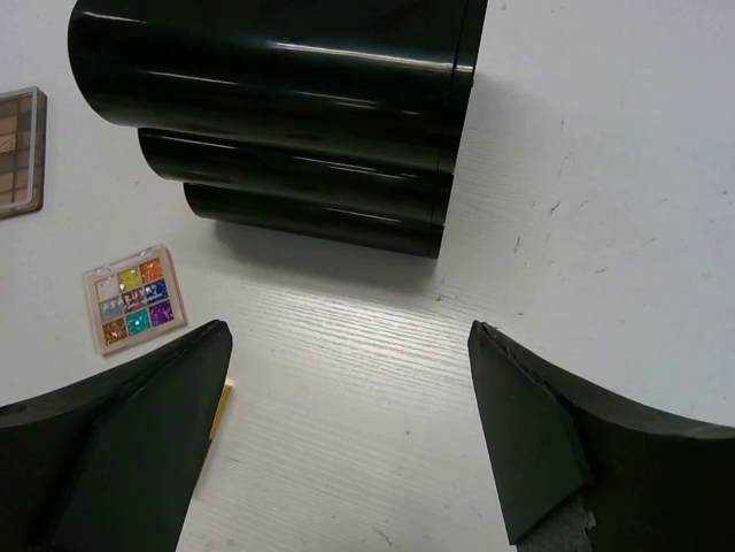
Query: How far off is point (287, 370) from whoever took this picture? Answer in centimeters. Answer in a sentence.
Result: Its depth is about 33.1 centimetres.
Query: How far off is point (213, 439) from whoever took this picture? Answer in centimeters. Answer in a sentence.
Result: Its depth is about 31.6 centimetres.
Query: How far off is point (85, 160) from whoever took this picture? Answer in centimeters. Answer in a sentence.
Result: Its depth is about 40.5 centimetres.
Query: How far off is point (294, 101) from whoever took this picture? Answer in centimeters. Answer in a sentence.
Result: Its depth is about 20.2 centimetres.
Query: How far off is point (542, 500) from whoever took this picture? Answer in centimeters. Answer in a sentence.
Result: Its depth is about 9.0 centimetres.
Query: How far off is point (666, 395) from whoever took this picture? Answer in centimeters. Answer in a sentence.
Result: Its depth is about 30.5 centimetres.
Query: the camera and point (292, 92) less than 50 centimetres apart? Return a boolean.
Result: true
